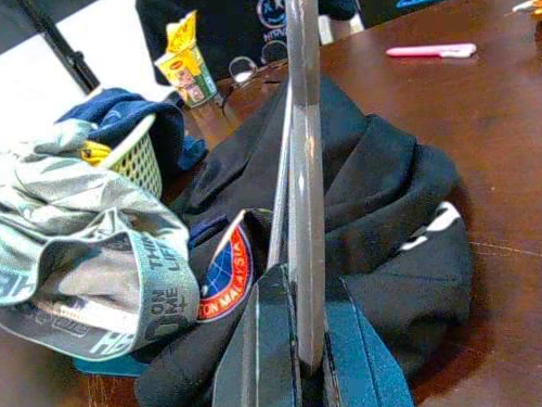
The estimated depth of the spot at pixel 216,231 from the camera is 27 cm.
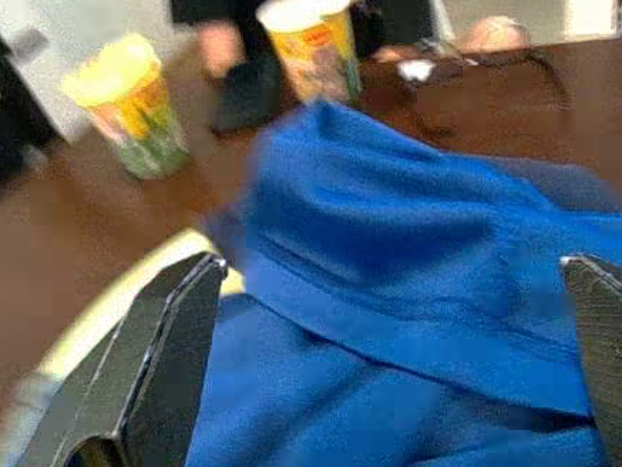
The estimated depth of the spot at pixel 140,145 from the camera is 61 cm.
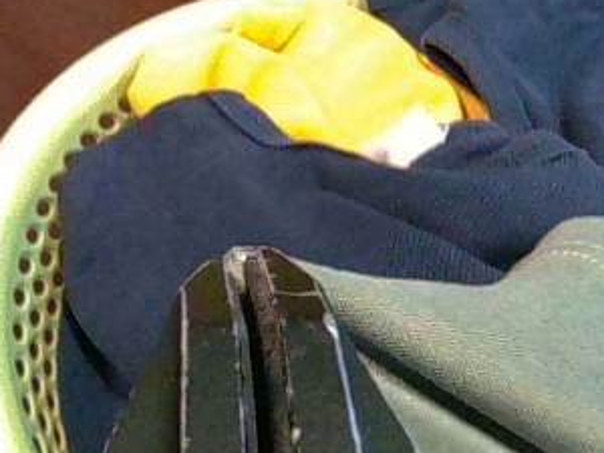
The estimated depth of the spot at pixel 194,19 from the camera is 31 cm.
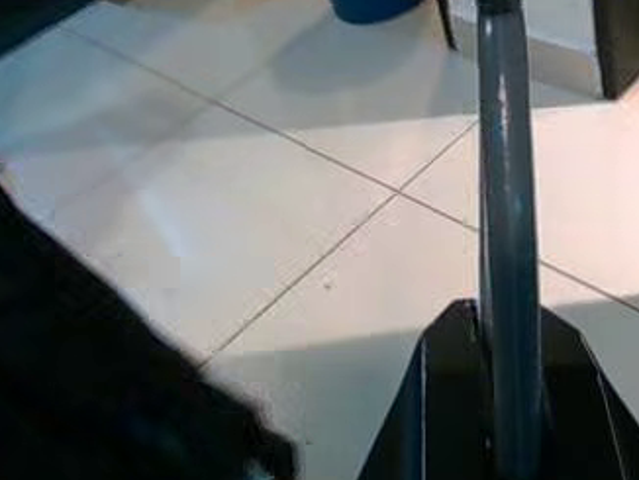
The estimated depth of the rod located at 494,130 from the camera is 7 cm.
